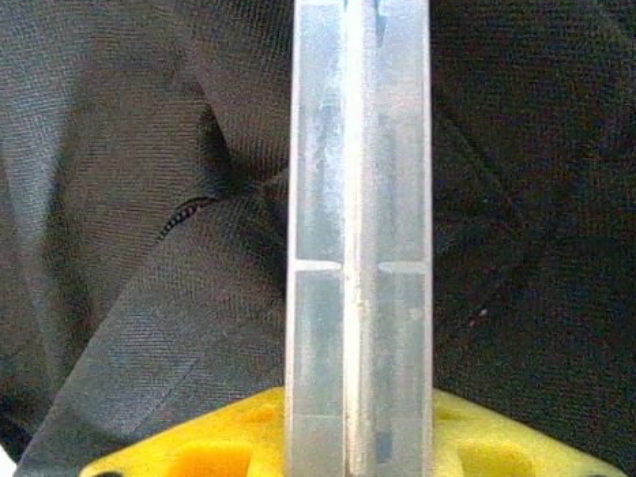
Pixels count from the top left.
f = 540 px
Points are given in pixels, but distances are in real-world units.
The spot at pixel x=356, y=263 lies at a distance from the spot at pixel x=222, y=424 of about 1.3 inches.
Seen from the camera, the spot at pixel x=382, y=161 lies at a depth of 2.6 inches.
The camera depth at the spot at pixel x=356, y=263 is 2.6 inches.
Measured from the camera, the spot at pixel x=390, y=67 is 2.6 inches away.
The distance from the camera to the spot at pixel x=222, y=424 is 3.1 inches.
From where the picture was taken, the spot at pixel x=311, y=126 is about 2.6 inches away.
The vector from the spot at pixel x=390, y=67 to the spot at pixel x=382, y=161 has a length of 0.5 inches.
The distance of the spot at pixel x=311, y=126 from the spot at pixel x=332, y=472 is about 1.6 inches.
